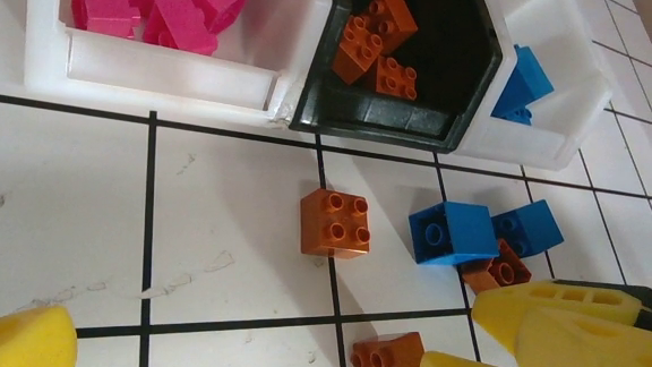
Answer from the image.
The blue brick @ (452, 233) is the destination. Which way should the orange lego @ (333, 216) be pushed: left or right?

right

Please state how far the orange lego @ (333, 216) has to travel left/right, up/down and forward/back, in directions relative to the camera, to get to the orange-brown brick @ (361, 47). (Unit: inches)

0.9 right / 4.1 up / 2.1 forward

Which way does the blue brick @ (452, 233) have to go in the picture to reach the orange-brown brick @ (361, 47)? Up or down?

up

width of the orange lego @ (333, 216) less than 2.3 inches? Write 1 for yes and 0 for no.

1

